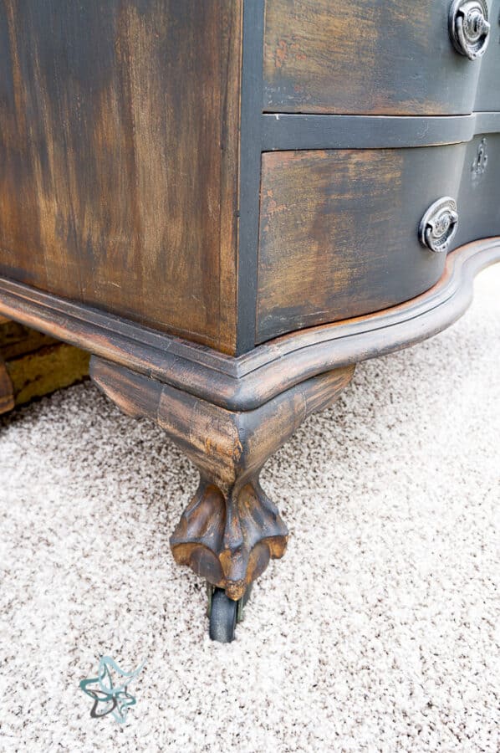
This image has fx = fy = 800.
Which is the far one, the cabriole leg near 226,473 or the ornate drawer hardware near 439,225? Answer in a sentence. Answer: Seen from the camera, of the cabriole leg near 226,473 and the ornate drawer hardware near 439,225 the further one is the ornate drawer hardware.
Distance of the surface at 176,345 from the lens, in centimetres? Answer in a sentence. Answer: The range from the camera to the surface at 176,345 is 73.2 centimetres.
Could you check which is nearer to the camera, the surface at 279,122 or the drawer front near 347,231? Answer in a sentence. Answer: Depth-wise, of the surface at 279,122 and the drawer front near 347,231, the nearer is the surface at 279,122.
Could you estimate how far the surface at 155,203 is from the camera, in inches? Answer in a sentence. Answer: Relative to the camera, the surface at 155,203 sits at a depth of 27.8 inches.
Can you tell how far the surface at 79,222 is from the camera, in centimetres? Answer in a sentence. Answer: The distance from the camera to the surface at 79,222 is 78.3 centimetres.
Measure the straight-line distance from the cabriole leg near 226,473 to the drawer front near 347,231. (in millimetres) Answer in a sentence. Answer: Taking depth into account, the cabriole leg near 226,473 and the drawer front near 347,231 are 254 millimetres apart.
